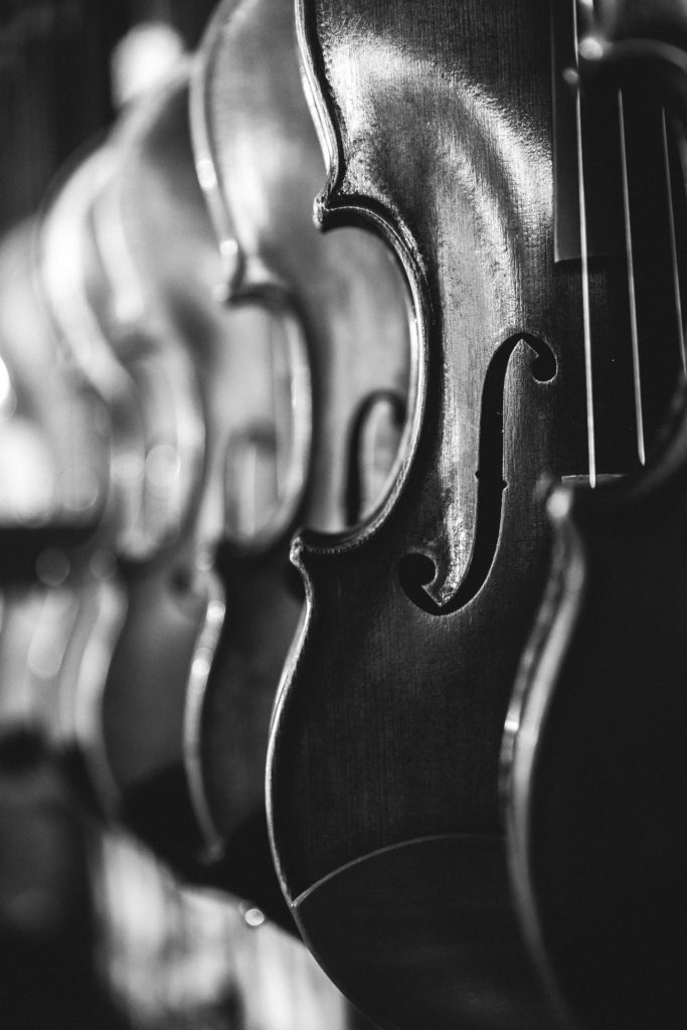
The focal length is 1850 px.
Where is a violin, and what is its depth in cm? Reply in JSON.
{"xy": [216, 442], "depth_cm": 73.5}
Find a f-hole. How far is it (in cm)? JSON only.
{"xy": [485, 482], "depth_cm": 45.4}
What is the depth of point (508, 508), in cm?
45.3
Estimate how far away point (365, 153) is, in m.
0.485
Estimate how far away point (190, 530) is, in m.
0.721
